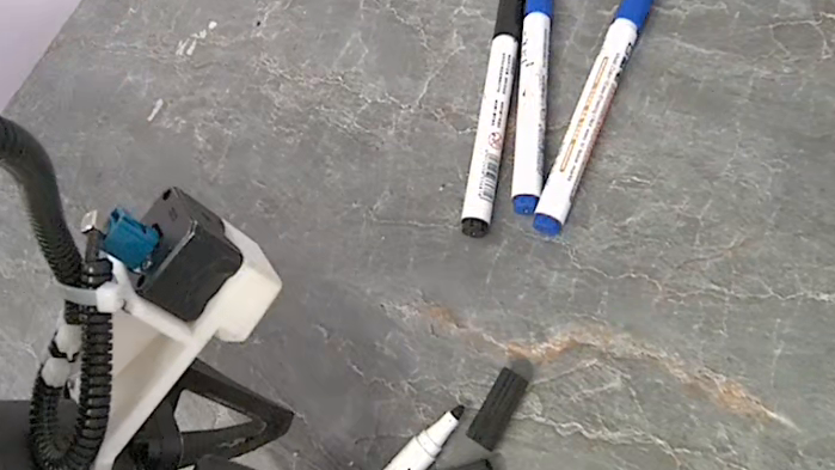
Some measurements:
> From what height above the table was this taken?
13.6 inches
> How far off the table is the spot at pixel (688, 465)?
0.0 inches
